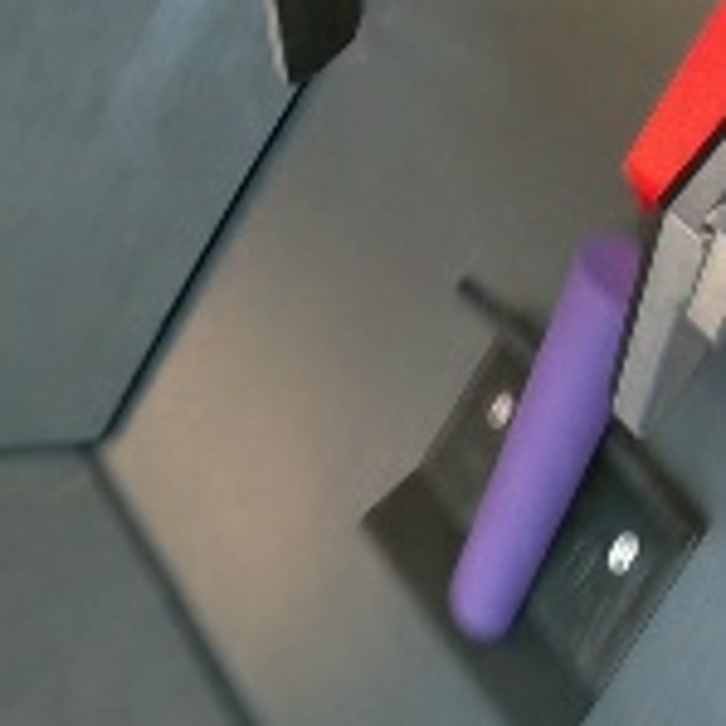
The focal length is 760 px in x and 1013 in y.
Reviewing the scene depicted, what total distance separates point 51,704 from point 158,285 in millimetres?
182

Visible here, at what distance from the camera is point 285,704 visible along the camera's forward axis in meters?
0.420

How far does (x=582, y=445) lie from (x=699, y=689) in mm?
119

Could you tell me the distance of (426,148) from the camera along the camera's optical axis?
41.0 centimetres

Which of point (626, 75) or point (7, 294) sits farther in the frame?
point (7, 294)

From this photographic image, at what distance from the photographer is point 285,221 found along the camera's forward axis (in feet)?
1.468

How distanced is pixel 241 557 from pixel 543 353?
0.231 meters

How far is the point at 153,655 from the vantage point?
1.435 ft

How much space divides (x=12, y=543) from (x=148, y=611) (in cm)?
8.8

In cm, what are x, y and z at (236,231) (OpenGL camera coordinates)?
(-7.5, 6.0, -46.4)

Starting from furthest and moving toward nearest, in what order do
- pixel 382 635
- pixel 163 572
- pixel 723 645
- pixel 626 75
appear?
pixel 163 572, pixel 382 635, pixel 626 75, pixel 723 645

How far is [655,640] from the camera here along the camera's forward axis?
33.4 cm

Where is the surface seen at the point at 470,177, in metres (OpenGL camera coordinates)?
(0.057, 0.073, -0.396)

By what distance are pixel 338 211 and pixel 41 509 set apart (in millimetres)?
226

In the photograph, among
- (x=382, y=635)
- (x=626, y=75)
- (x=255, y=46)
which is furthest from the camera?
(x=255, y=46)

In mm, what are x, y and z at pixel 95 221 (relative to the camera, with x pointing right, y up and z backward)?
(-154, 62, -454)

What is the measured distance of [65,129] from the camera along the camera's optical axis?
43.9cm

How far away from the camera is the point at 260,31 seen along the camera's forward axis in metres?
0.433

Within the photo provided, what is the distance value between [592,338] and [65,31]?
1.060 ft

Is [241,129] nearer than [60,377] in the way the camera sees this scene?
Yes

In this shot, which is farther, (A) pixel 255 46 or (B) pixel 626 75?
(A) pixel 255 46

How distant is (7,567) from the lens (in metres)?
0.456

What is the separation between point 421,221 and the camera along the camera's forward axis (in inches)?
16.03
